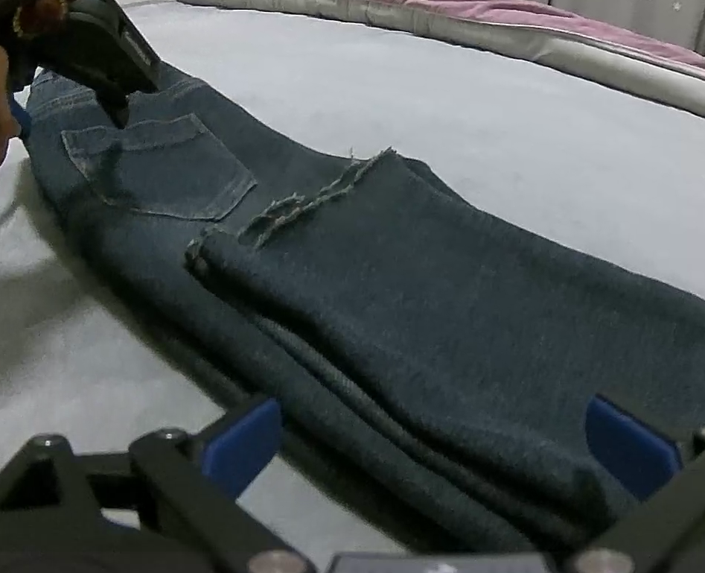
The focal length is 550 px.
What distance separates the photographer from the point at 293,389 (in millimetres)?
199

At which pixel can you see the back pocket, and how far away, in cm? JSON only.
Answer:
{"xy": [161, 170], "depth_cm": 33.4}

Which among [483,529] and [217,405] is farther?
[217,405]

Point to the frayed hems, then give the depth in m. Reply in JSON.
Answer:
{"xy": [317, 200], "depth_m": 0.300}

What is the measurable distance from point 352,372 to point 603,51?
0.979m

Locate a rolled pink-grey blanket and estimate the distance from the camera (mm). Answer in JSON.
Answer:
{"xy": [503, 21], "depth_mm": 990}

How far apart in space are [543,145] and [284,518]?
47.5 centimetres

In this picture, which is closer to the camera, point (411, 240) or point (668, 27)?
point (411, 240)

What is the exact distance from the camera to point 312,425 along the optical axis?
7.57 inches

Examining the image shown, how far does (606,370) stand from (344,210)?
158mm

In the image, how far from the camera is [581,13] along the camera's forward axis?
2.037m

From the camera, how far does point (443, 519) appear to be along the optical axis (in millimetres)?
166

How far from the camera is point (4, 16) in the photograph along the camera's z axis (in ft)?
0.558

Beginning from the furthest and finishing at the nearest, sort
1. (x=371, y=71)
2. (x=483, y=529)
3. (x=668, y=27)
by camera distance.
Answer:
(x=668, y=27), (x=371, y=71), (x=483, y=529)

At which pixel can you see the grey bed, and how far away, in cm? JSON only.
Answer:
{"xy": [578, 147], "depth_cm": 54.9}

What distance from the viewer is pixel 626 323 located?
0.755 ft

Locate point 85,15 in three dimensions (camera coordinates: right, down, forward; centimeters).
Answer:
(-12.5, -11.9, 20.9)

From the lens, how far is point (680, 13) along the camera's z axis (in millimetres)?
1862

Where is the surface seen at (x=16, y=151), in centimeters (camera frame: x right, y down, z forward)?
(-28.8, -10.9, 39.7)

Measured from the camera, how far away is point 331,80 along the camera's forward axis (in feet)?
2.128

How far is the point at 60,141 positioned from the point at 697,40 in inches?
98.69
